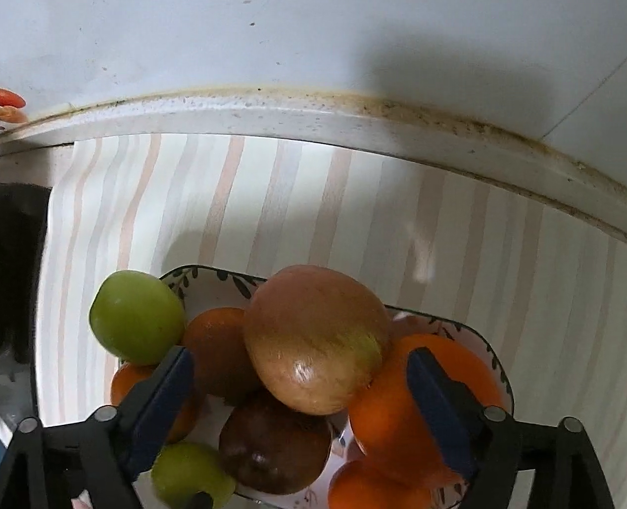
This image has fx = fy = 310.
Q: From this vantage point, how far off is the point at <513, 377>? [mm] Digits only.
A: 167
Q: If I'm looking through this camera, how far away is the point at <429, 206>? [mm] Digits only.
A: 188
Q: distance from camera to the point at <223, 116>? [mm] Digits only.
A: 186
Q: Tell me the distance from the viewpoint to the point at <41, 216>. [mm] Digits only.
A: 246
